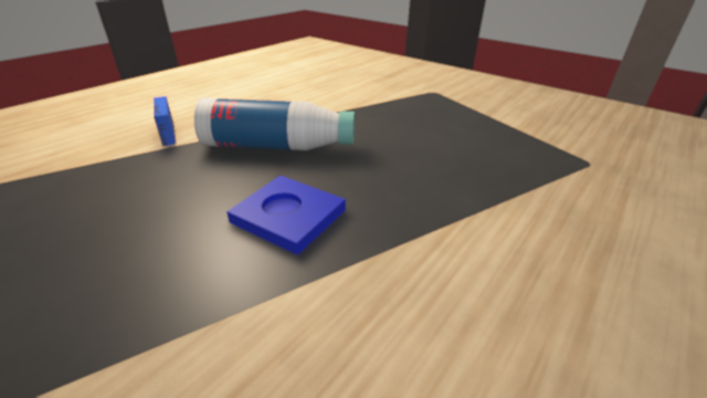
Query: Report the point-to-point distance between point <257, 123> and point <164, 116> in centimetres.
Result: 9.3 cm.
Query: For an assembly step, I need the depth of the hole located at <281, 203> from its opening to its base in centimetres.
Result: 0.5 cm.
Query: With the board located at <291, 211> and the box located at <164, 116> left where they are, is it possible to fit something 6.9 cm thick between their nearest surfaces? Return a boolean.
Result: True
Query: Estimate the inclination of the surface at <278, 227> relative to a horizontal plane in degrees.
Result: 1°.
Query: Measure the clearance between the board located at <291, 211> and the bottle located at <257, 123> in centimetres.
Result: 4.7 cm.
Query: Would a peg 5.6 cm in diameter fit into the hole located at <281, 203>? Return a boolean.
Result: False
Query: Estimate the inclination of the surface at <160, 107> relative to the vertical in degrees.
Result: 88°.
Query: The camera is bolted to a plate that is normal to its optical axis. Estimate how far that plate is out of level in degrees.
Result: 55°.
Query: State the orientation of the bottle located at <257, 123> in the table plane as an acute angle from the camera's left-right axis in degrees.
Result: 4°.
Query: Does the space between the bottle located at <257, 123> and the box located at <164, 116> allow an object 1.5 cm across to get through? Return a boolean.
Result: True
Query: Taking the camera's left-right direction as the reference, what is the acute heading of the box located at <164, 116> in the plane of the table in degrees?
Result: 67°.
